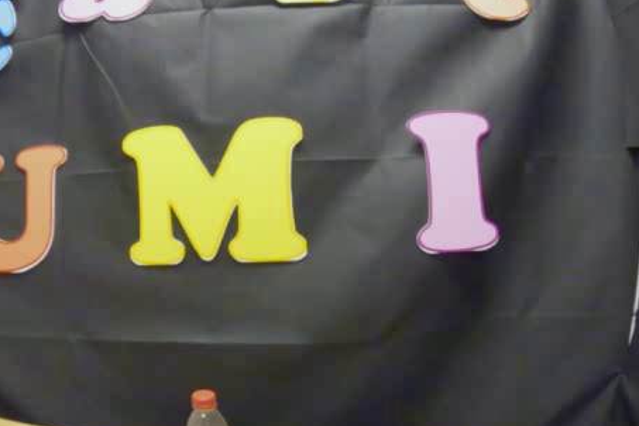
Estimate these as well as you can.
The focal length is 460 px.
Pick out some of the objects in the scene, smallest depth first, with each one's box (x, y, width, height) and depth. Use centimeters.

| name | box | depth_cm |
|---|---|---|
| pink letter | [406, 111, 93, 143] | 85.6 |
| yellow letter | [123, 117, 185, 148] | 87.0 |

